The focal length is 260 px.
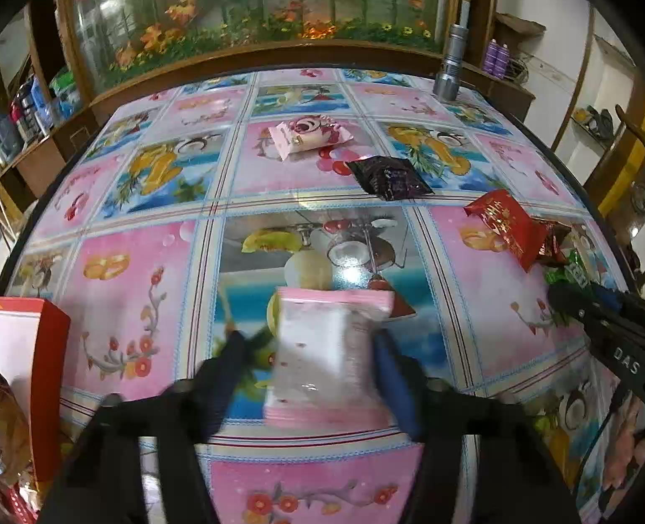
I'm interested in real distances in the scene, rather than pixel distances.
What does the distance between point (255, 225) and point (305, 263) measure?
1.75 inches

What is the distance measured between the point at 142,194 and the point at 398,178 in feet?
0.711

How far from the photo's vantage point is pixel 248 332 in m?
0.125

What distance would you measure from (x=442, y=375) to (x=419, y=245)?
0.272ft

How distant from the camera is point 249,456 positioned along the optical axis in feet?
0.294

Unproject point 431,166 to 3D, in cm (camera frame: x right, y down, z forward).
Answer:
(10.3, -9.0, 21.5)

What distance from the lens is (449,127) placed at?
0.278 metres

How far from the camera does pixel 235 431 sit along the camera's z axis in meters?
0.096

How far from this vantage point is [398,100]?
31.6 cm

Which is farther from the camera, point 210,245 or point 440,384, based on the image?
point 210,245

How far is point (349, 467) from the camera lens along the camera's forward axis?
89 mm

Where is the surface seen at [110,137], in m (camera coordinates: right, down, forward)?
(-0.342, -0.209, 0.278)

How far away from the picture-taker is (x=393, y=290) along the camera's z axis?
0.142 m

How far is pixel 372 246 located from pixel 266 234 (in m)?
0.067

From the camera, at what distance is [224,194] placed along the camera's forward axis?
183 mm

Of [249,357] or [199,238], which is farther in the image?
[199,238]

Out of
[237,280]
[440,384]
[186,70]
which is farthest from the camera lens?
[186,70]
